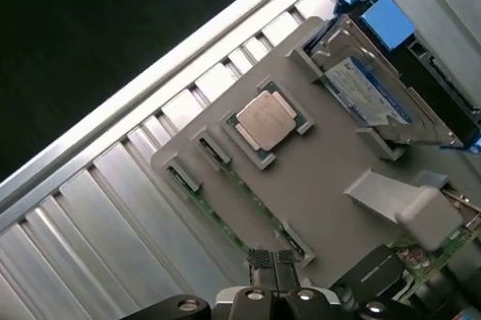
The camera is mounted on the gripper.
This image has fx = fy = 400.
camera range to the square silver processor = 0.35 m
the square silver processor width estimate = 0.05 m
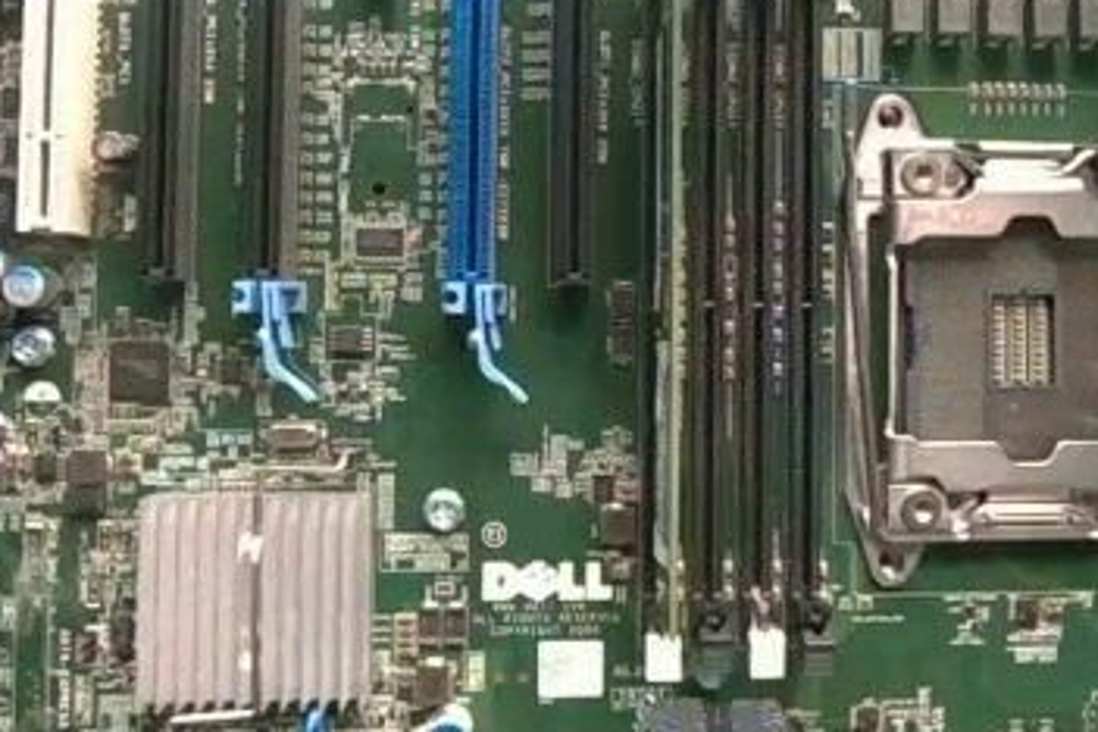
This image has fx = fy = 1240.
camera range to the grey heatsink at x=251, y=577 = 0.25 m
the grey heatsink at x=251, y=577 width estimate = 0.04 m
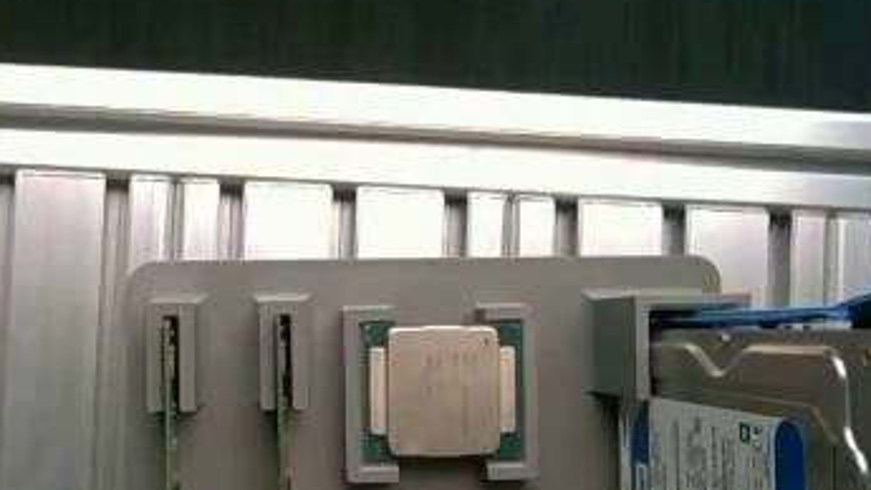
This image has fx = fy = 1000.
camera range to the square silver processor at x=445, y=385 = 0.33 m
